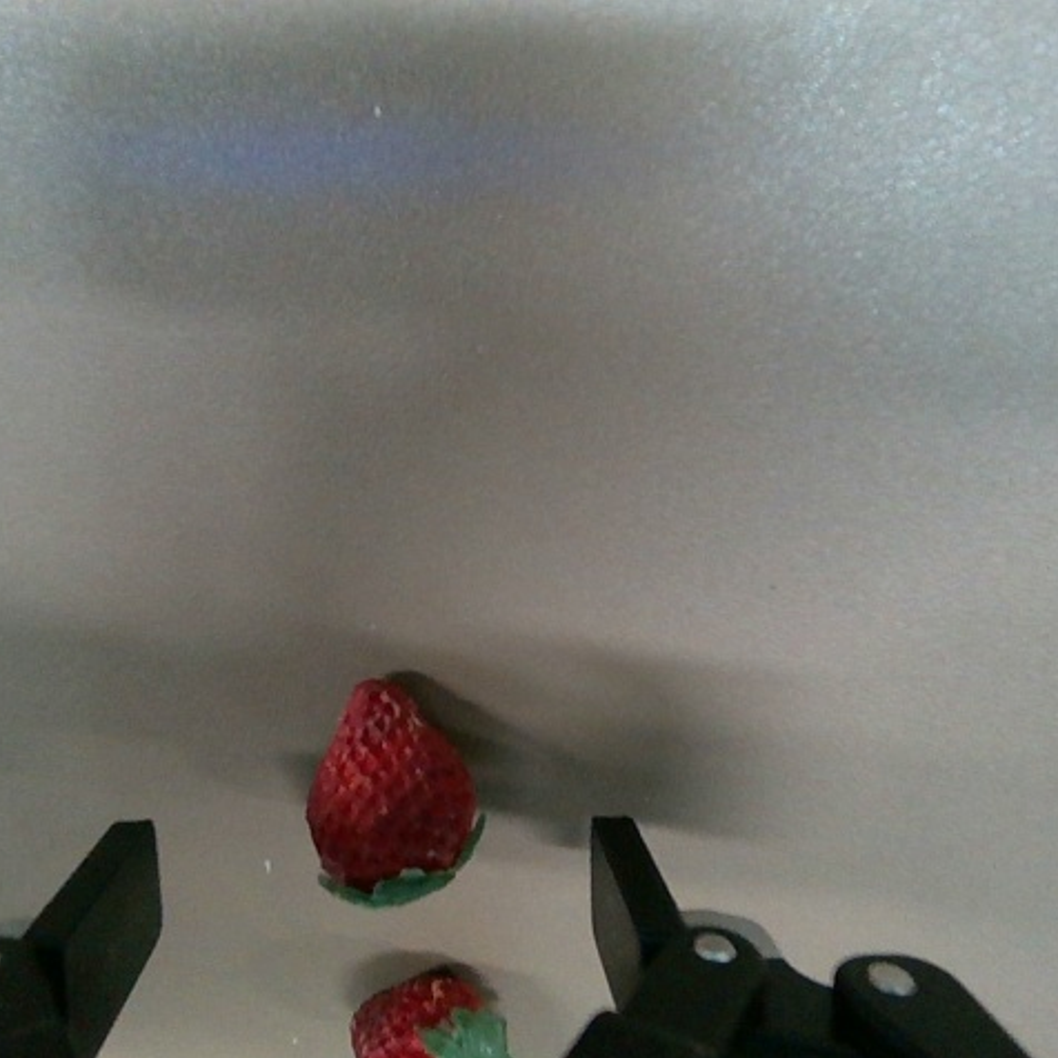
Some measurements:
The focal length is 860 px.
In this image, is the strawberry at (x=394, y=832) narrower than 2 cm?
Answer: No
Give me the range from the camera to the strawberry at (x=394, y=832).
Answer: Somewhere near 14 cm.
